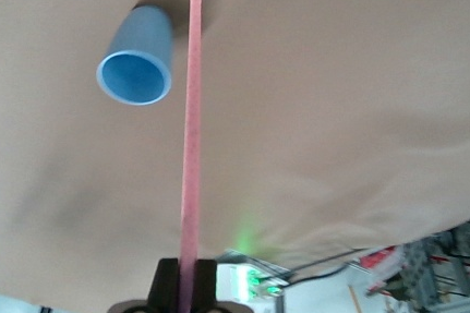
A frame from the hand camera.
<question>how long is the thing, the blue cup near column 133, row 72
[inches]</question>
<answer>Around 4.7 inches.</answer>
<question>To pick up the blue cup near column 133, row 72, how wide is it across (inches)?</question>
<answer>Around 2.8 inches.</answer>
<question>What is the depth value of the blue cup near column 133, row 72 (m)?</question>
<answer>Around 0.518 meters.</answer>
